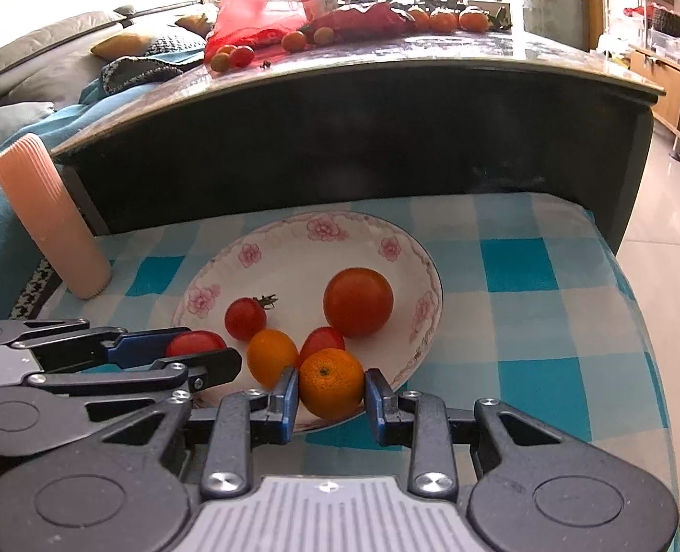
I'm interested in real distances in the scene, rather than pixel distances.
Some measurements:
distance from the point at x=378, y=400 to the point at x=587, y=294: 20.5 cm
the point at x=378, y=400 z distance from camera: 10.5 cm
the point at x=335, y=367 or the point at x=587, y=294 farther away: the point at x=587, y=294
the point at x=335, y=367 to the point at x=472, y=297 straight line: 14.3 cm
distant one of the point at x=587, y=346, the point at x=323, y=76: the point at x=323, y=76
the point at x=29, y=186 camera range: 22.6 cm
